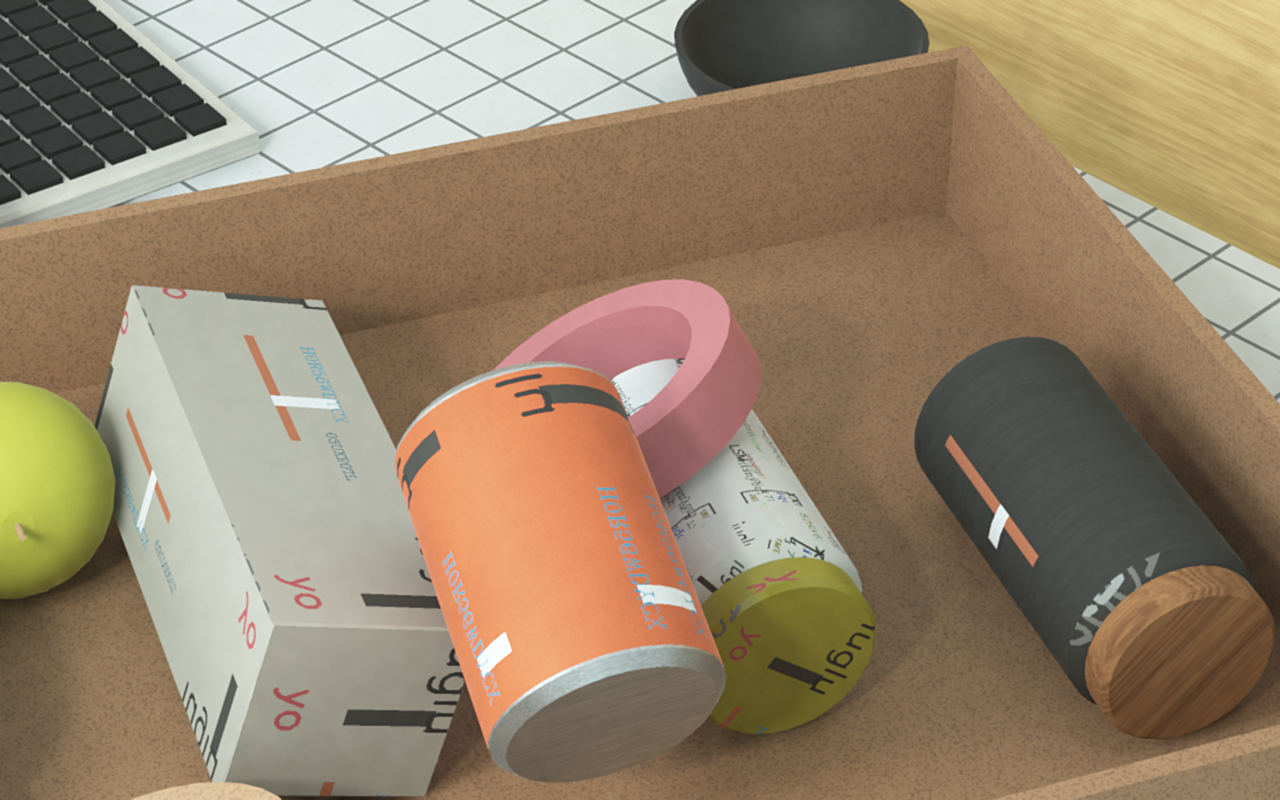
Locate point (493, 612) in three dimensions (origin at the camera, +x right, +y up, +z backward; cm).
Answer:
(-4.3, -6.2, -93.3)

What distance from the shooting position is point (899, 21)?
4.473 feet

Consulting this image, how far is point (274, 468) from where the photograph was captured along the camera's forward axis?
1033 millimetres

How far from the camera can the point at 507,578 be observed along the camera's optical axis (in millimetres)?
934

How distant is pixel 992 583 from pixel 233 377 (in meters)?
0.272

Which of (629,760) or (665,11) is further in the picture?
(665,11)

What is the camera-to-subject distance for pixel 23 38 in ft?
4.529

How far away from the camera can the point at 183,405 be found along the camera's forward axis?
104.8 centimetres

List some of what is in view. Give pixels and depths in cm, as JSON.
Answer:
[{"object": "jar", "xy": [1094, 538], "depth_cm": 103.3}, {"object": "can", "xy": [557, 573], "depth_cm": 92.9}]

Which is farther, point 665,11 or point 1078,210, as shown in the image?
point 665,11

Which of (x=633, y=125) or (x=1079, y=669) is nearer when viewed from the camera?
(x=1079, y=669)

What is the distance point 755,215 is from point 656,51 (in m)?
0.166

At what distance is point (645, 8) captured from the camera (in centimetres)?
143.7

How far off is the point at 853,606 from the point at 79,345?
336mm

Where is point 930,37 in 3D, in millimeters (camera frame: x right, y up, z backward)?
(145, 181, -1590)

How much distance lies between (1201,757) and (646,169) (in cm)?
39.1

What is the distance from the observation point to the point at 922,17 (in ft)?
5.208

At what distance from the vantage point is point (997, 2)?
1.545 m
